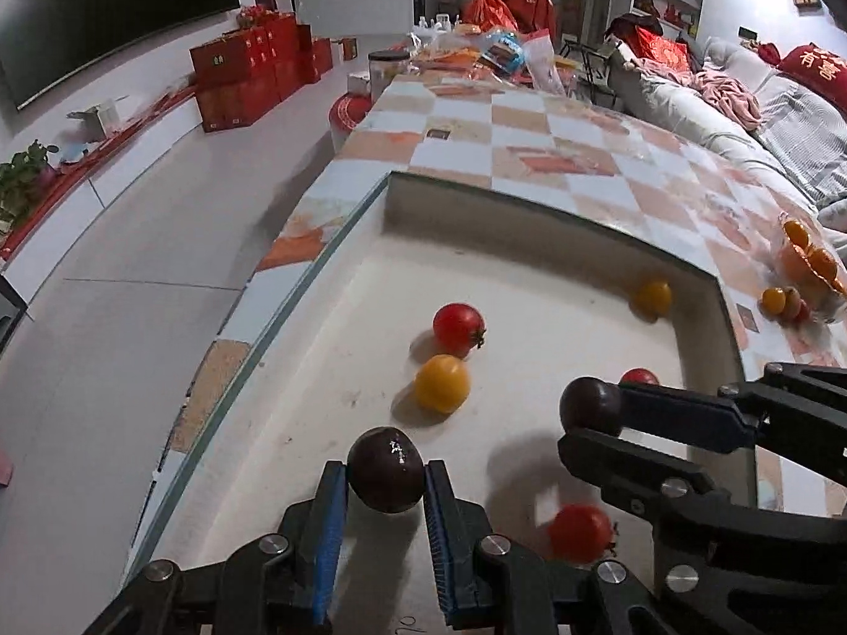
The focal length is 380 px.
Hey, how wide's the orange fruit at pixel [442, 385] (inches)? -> ~0.8in.
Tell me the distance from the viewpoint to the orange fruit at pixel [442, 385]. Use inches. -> ~5.6in.
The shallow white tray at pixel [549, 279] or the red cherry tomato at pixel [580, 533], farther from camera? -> The shallow white tray.
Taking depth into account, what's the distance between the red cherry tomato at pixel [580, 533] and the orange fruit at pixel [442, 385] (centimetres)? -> ~7.4cm.
